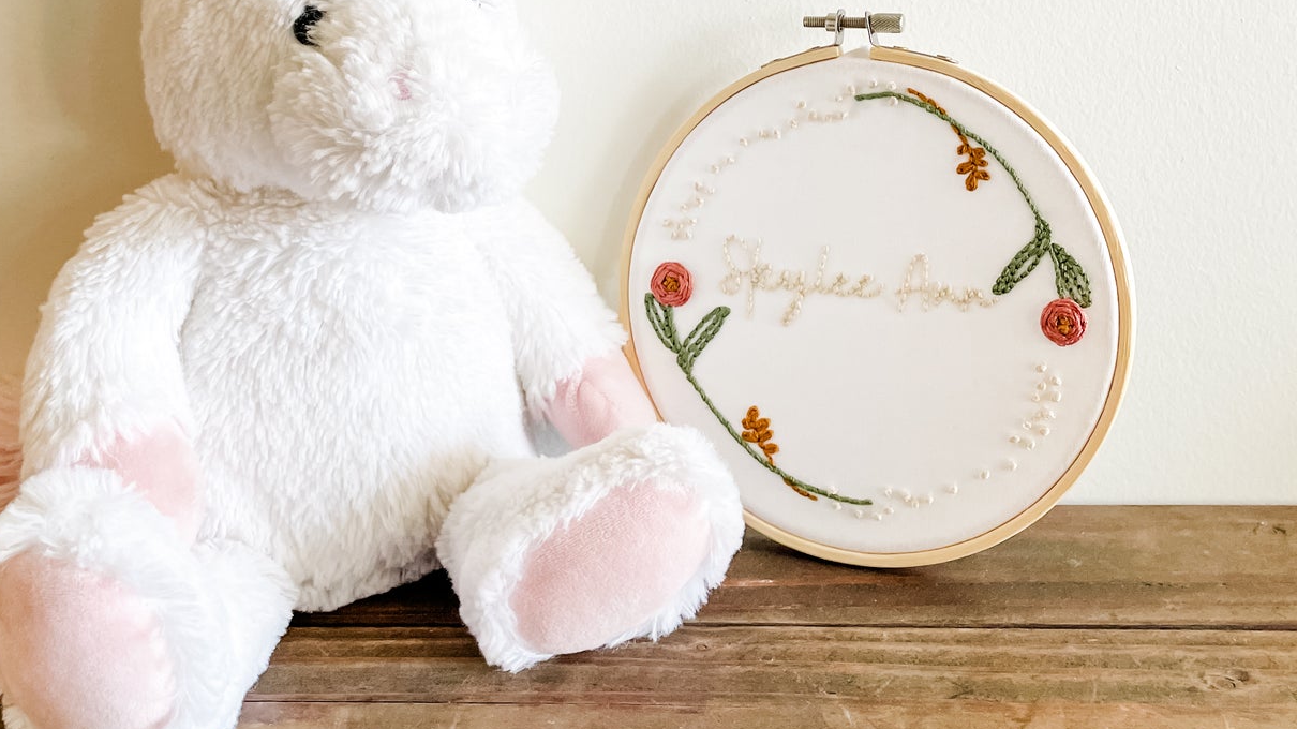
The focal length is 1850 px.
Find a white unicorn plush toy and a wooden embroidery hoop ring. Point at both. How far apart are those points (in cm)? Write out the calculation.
White unicorn plush toy: at (294, 321), depth ≈ 54.0 cm
Wooden embroidery hoop ring: at (1094, 207), depth ≈ 55.6 cm
Gap in the image plane ≈ 24.1 cm
Depth gap = 55.6 - 54.0 = 1.6 cm
Straight-line distance = sqrt(gap in the image plane^2 + depth gap^2) = sqrt(24.1^2 + 1.6^2) = 24.2 cm
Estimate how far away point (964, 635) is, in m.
0.539
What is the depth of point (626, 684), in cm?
51.4
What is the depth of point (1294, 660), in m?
0.525
